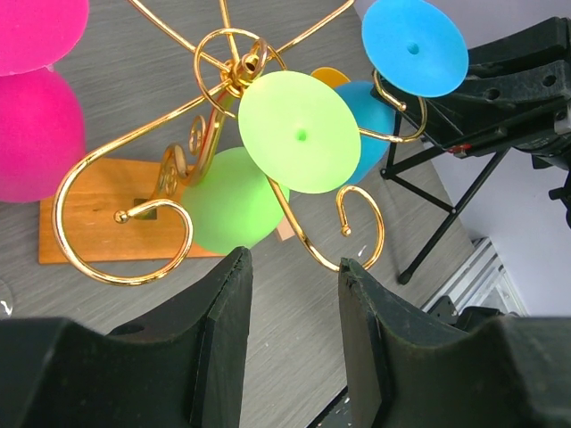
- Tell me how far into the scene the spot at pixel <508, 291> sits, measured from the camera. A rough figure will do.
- Roughly 83 cm.
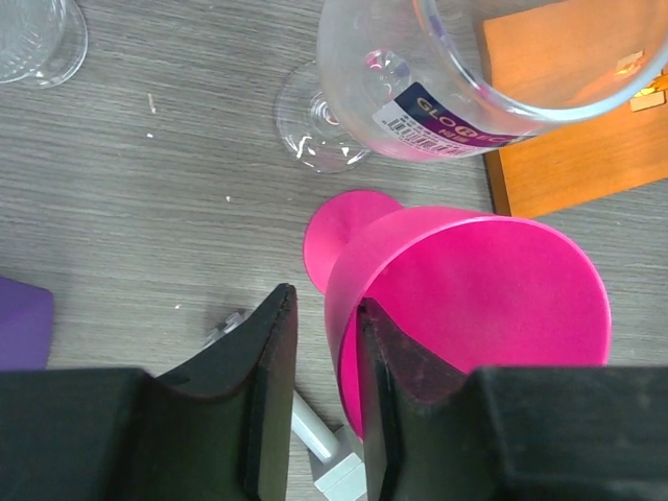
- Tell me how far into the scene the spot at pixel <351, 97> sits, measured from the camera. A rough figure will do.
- Roughly 10 cm.
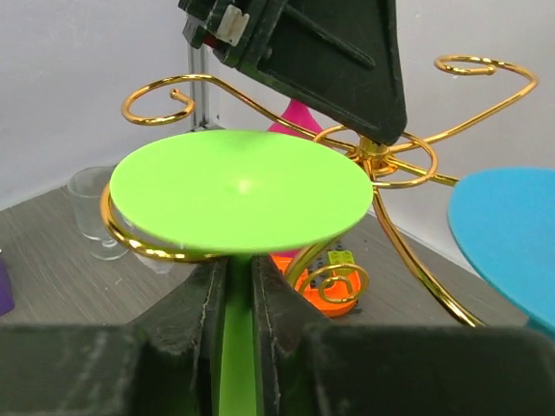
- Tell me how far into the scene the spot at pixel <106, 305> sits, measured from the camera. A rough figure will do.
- Roughly 49 cm.
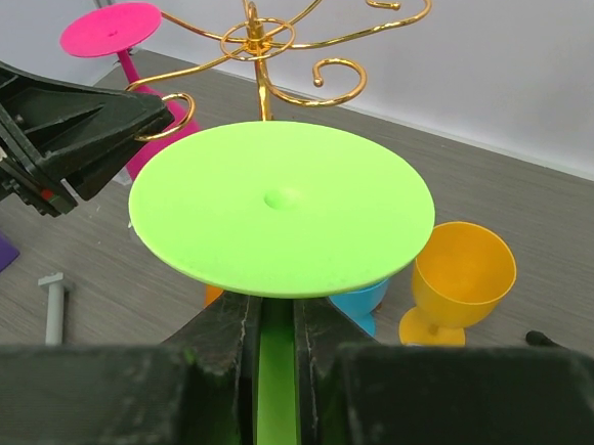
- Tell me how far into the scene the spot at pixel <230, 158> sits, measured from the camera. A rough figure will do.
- Roughly 12 cm.
